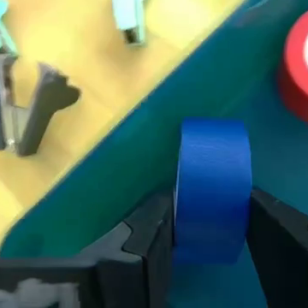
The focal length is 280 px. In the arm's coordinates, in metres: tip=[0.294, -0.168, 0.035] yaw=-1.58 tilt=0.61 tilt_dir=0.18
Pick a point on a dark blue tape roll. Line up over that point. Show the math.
Dark blue tape roll: pixel (213, 174)
Going straight down, the gripper lands at: (214, 200)
Offset right in the picture: about 0.001 m
Offset up in the picture: about 0.008 m
Picture right, in the arm's axes = (cos(yaw), sin(yaw)) = (cos(-1.58), sin(-1.58)) = (-0.009, -1.000)
Picture up, in the arm's axes = (-sin(yaw), cos(yaw)) = (1.000, -0.009)
Move = offset right * picture right + offset up * picture up = 0.001 * (-0.009, -1.000) + 0.008 * (1.000, -0.009) = (0.008, -0.001) m
Goal = tip + move = (0.294, -0.168) + (0.008, -0.001) = (0.302, -0.169) m
Distance to move = sqrt(0.008^2 + (-0.001)^2) = 0.008 m
Lined up before moving (within 0.02 m)? 0.008 < 0.02, so yes
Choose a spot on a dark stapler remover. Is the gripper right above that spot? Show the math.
Dark stapler remover: pixel (40, 112)
Going straight down, the gripper lands at: (214, 200)
Offset right in the picture: about -0.092 m
Offset up in the picture: about 0.049 m
Picture right, in the arm's axes = (cos(yaw), sin(yaw)) = (cos(-1.58), sin(-1.58)) = (-0.009, -1.000)
Picture up, in the arm's axes = (-sin(yaw), cos(yaw)) = (1.000, -0.009)
Move = offset right * picture right + offset up * picture up = -0.092 * (-0.009, -1.000) + 0.049 * (1.000, -0.009) = (0.050, 0.092) m
Goal = tip + move = (0.294, -0.168) + (0.050, 0.092) = (0.344, -0.076) m
Distance to move = sqrt(0.050^2 + 0.092^2) = 0.105 m
Lined up (within 0.02 m)? 0.105 >= 0.02, so no
